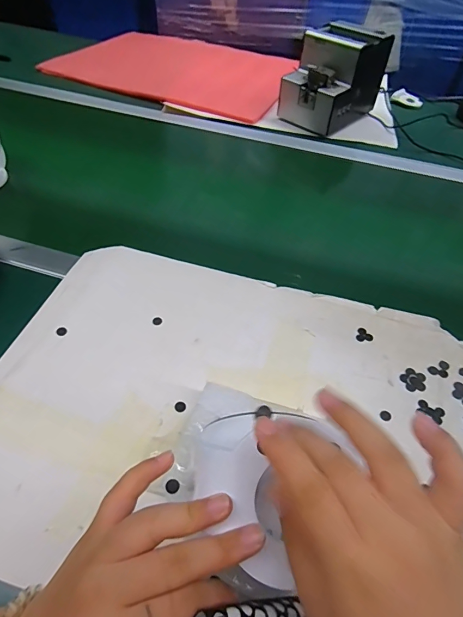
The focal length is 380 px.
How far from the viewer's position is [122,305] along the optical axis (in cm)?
43.7

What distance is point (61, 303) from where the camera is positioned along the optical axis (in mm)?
435

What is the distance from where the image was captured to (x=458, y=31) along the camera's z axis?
89.6cm

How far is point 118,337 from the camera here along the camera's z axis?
41.2cm

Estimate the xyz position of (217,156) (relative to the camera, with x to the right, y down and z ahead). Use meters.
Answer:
(-0.043, -0.450, 1.122)

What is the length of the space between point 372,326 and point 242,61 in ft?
2.767

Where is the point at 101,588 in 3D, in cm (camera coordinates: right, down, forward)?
(-6.1, 13.0, 17.6)

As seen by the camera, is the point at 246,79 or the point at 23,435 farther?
the point at 246,79

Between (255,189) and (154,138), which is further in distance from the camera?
(255,189)

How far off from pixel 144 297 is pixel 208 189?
2.665ft

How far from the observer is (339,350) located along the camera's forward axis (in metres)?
0.420

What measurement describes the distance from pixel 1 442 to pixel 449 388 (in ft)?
1.420

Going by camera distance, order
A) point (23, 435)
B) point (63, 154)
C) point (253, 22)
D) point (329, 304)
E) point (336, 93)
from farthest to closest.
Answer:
point (253, 22)
point (63, 154)
point (336, 93)
point (329, 304)
point (23, 435)

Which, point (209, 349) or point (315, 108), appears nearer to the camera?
point (209, 349)

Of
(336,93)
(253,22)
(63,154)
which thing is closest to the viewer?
(336,93)

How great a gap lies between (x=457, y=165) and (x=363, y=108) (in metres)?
0.234

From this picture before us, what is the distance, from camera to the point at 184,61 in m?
0.966

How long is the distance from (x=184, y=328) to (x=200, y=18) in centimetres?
101.0

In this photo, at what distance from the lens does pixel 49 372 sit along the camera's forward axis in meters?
0.377

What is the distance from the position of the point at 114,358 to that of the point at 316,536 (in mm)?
291

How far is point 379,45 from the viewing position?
2.312 ft

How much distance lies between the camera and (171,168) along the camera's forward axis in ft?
3.593

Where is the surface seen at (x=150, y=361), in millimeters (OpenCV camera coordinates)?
(-85, 55, 397)
